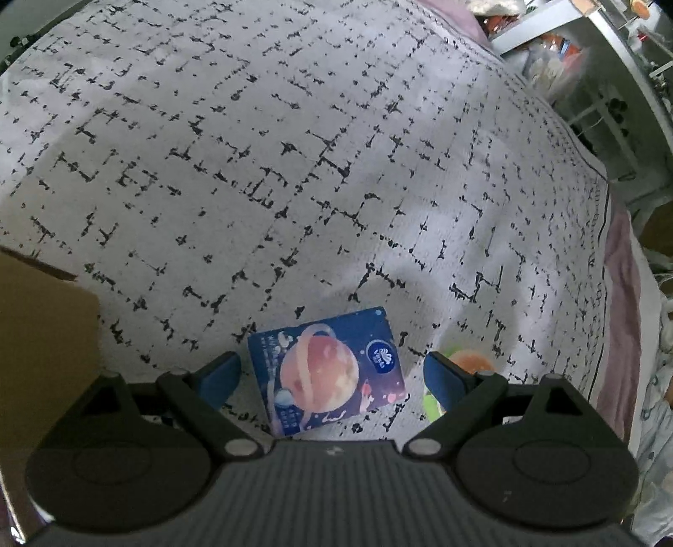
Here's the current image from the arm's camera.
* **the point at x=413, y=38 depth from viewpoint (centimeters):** 28.1
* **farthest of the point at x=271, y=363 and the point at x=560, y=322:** point at x=560, y=322
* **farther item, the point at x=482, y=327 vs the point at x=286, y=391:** point at x=482, y=327
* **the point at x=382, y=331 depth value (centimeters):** 15.1
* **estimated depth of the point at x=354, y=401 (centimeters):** 14.0
